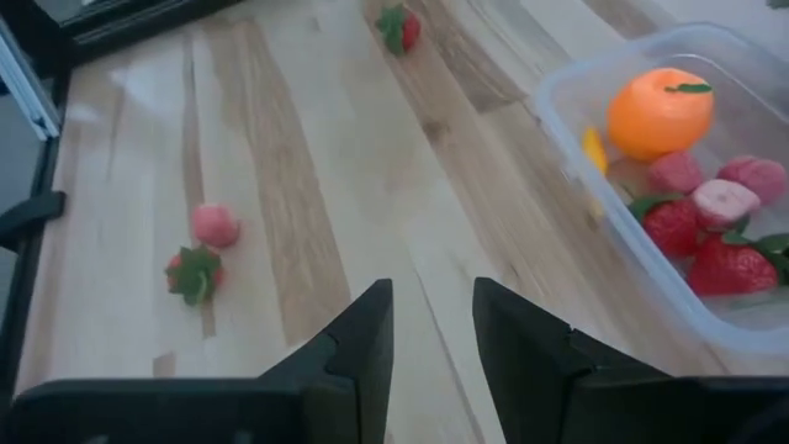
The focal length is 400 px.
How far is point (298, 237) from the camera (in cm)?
27.9
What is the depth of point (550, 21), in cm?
33.9
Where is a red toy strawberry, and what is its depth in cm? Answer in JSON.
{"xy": [195, 271], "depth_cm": 25.1}
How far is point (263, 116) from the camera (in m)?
0.348
